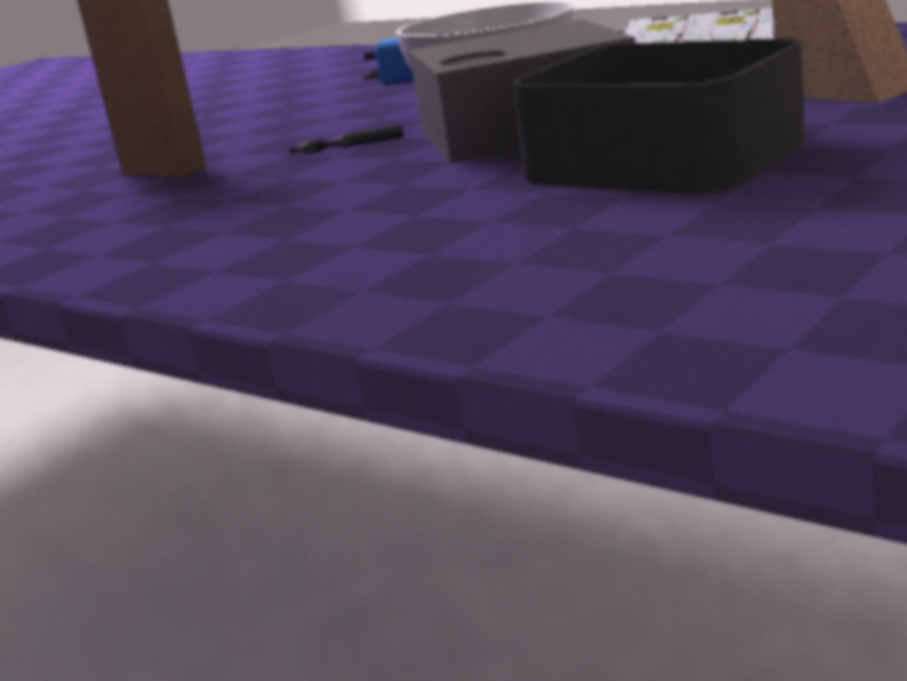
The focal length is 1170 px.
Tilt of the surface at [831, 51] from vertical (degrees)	0°
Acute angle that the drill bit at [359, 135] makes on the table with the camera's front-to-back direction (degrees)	85°
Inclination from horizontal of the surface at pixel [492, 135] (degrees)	90°
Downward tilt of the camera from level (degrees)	22°
